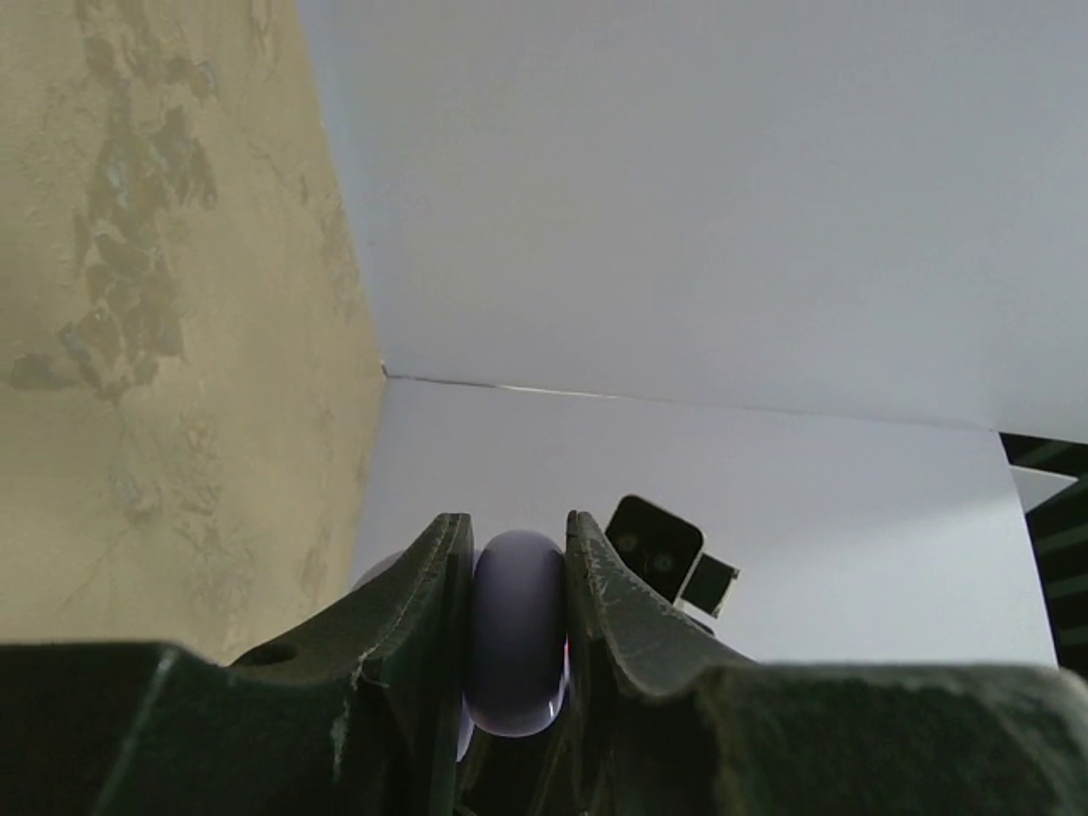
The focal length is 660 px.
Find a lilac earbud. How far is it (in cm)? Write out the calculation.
Pixel: (515, 679)
Edge pixels: (510, 737), (526, 532)
Size in pixels = sqrt((526 - 510)**2 + (737 - 532)**2) = 206 px
Actual size ~ 4.0 cm
Depth = focal length * actual size / size in pixels = 660 * 4.0 / 206 = 12.8 cm
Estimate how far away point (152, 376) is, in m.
0.310
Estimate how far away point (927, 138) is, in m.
0.559
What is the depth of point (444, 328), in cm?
82.7
